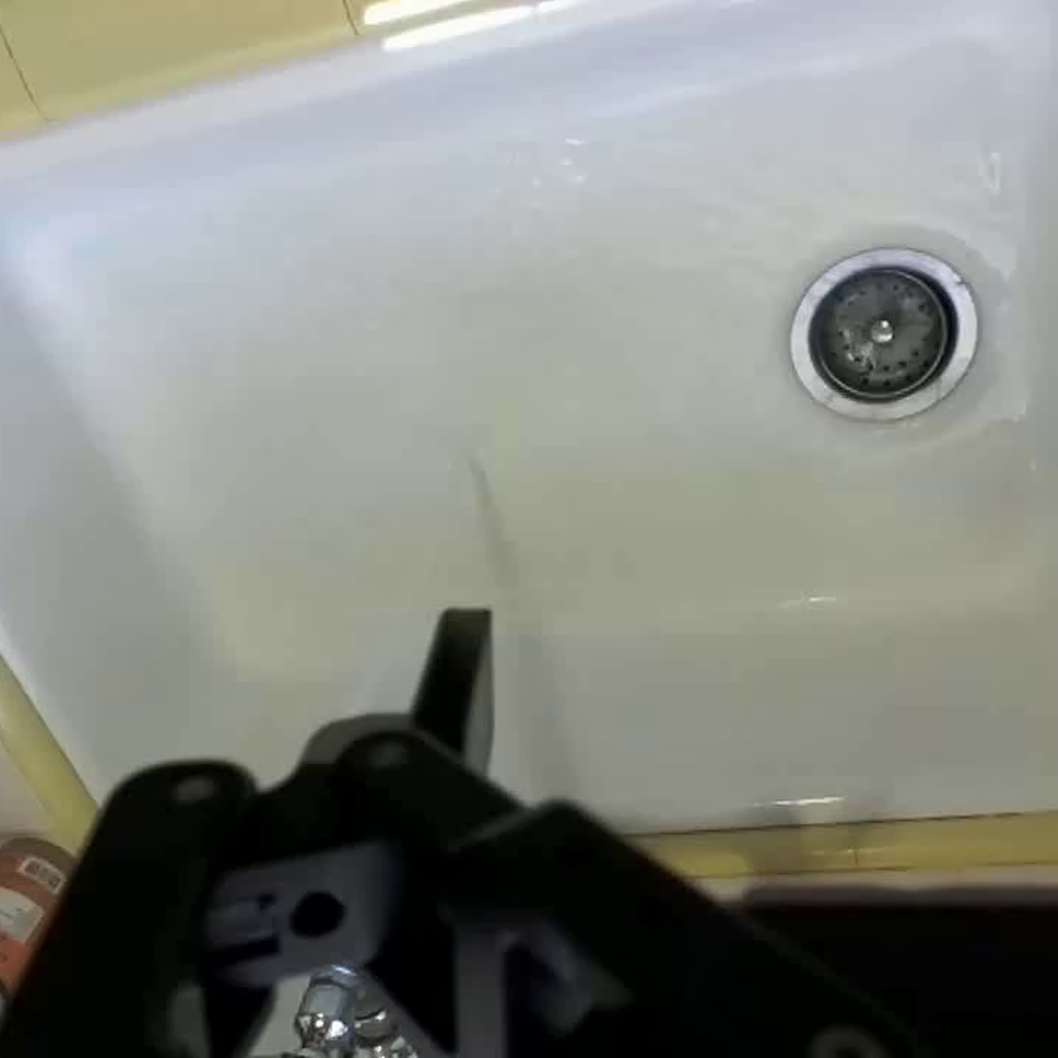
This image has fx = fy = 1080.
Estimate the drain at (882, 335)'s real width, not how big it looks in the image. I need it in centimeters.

~10.8 centimeters

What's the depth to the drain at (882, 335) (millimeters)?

~655 millimeters

